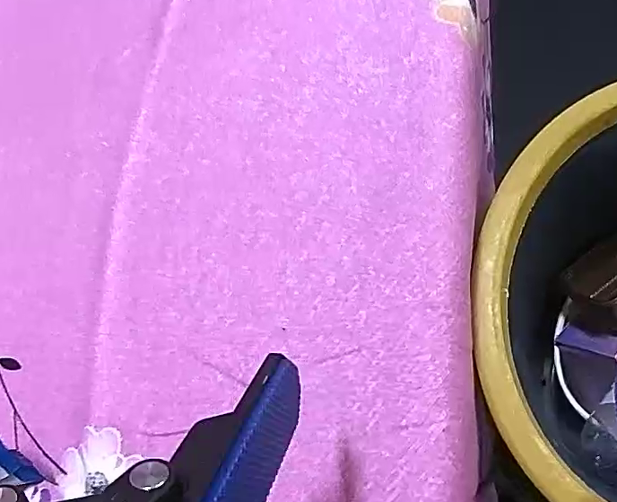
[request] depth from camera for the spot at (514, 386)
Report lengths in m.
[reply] 0.191 meters
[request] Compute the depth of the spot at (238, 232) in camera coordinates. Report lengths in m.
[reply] 0.210 meters
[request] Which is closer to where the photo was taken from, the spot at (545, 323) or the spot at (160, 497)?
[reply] the spot at (160, 497)
